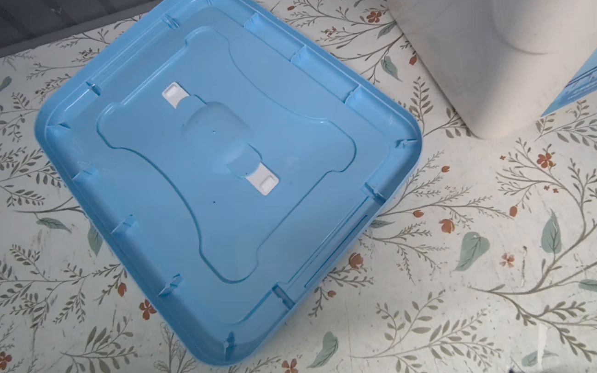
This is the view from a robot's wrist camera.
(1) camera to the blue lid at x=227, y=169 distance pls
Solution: 0.299 m
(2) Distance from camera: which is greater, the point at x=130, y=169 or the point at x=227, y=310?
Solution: the point at x=130, y=169
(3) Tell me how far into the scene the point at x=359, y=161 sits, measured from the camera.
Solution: 0.265 m
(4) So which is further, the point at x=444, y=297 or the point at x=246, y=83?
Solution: the point at x=246, y=83
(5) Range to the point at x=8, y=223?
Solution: 0.350 m
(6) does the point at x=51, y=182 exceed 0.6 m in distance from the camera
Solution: nope
